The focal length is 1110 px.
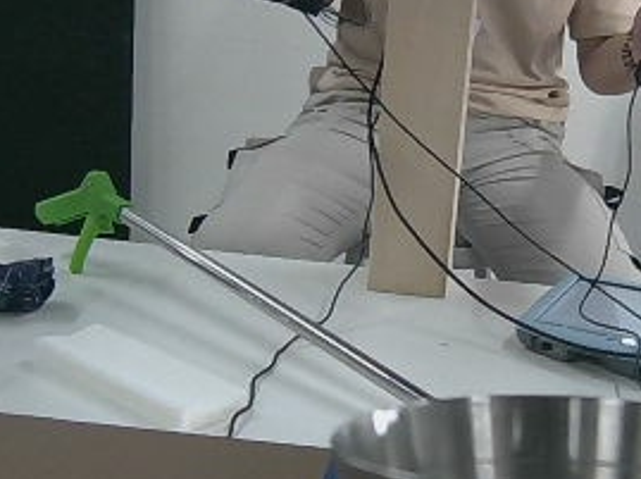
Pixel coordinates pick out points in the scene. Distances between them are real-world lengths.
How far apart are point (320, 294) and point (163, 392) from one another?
349 millimetres

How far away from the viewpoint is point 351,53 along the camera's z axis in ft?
5.659

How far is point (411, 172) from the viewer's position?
4.114ft

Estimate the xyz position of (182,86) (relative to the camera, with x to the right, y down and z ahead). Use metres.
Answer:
(-0.310, -0.346, 2.579)

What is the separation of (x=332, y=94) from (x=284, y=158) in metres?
0.192

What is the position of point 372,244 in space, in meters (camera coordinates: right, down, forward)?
(0.061, 0.006, 1.282)

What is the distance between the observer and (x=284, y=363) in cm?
108.9

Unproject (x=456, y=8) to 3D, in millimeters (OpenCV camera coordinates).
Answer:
(148, -253, 1205)

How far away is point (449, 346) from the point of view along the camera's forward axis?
1.149 m

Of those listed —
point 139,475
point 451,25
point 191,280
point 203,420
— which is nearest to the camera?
point 139,475

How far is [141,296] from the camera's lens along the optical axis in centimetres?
124.0

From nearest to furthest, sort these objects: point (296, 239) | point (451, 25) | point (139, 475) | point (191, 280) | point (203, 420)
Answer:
point (139, 475) < point (203, 420) < point (451, 25) < point (191, 280) < point (296, 239)

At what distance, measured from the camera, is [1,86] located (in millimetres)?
2555

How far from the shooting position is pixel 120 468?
667mm

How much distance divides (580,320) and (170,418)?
45.7 centimetres

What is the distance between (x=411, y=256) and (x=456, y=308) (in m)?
0.080

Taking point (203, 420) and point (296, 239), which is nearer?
point (203, 420)

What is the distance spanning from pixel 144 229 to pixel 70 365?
23.6cm

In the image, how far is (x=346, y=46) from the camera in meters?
1.731

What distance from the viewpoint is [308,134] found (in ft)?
5.327

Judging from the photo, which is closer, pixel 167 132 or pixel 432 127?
pixel 432 127

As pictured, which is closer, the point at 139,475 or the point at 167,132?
the point at 139,475

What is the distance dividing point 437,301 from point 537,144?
47.5 cm
